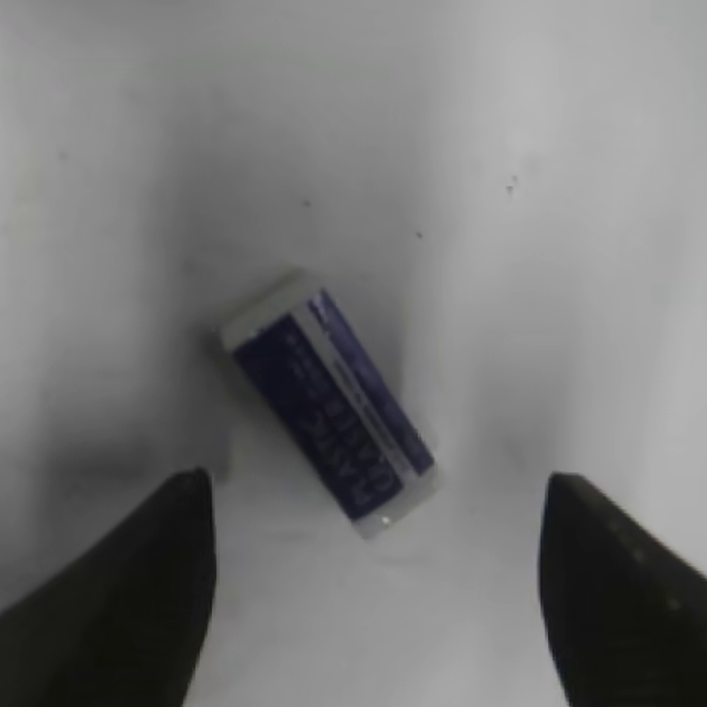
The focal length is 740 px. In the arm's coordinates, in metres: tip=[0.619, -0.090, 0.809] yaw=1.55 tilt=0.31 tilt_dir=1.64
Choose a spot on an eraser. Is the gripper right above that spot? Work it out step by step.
Eraser: pixel (332, 403)
Spot straight below the gripper: (342, 481)
Offset right in the image ≈ -0.001 m
Offset up in the image ≈ 0.016 m
Image right, in the arm's axes = (cos(yaw), sin(yaw)) = (cos(1.55), sin(1.55)) = (0.021, 1.000)
Image up, in the arm's axes = (-sin(yaw), cos(yaw)) = (-1.000, 0.021)
Move = offset right × image right + offset up × image up = -0.001 × (0.021, 1.000) + 0.016 × (-1.000, 0.021) = (-0.016, -0.001) m
New position = tip + move = (0.619, -0.090) + (-0.016, -0.001) = (0.603, -0.091) m
Distance to move = √((-0.016)² + (-0.001)²) = 0.016 m
Lined up (within 0.02 m)? 0.016 < 0.02, so yes
